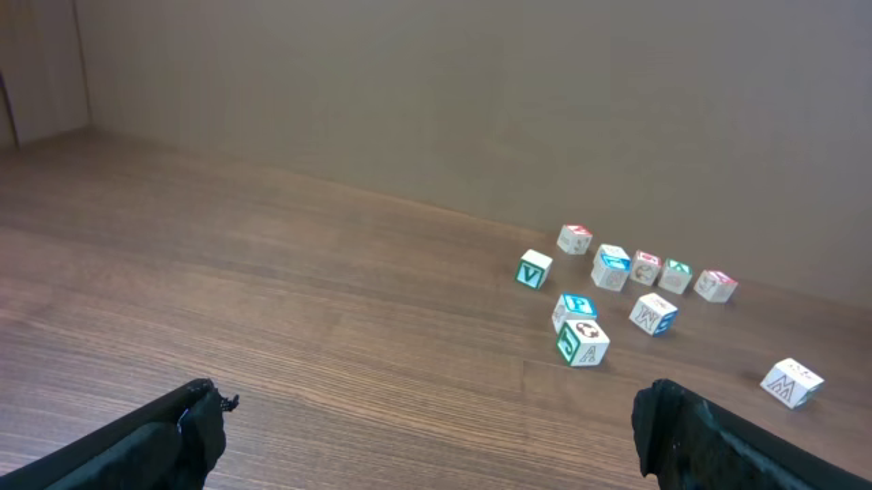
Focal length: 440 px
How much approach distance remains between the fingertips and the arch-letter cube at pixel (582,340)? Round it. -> 23 centimeters
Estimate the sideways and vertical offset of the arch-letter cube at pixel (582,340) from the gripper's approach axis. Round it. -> Right by 12 centimeters, then down by 17 centimeters
